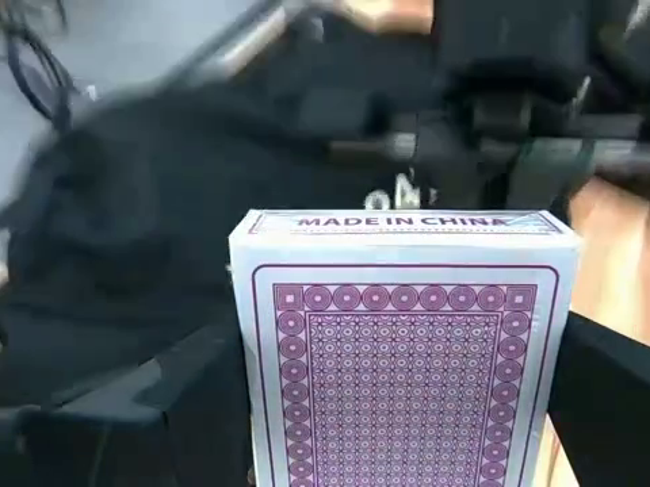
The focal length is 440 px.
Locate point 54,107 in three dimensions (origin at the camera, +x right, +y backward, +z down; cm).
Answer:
(-91.3, -155.3, -46.2)

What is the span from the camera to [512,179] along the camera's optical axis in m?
0.173

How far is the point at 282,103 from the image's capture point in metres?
0.380

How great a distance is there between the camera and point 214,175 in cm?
33.7

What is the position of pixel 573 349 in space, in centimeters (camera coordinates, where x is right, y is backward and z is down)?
(4.8, -8.1, 2.1)

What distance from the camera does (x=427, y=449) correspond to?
95 millimetres

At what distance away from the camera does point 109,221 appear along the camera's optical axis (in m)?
0.291

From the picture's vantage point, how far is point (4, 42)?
1.837 metres

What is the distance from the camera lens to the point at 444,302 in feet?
0.272

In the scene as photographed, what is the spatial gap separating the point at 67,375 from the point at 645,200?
54.2 cm

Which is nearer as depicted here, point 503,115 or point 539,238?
point 539,238

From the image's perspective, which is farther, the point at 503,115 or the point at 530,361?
the point at 503,115

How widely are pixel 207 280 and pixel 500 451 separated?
23.1 centimetres

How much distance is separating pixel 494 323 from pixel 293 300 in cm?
4.0

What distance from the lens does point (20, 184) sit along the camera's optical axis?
297 millimetres

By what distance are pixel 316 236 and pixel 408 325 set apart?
2.5cm

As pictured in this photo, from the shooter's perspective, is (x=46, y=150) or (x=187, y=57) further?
(x=187, y=57)
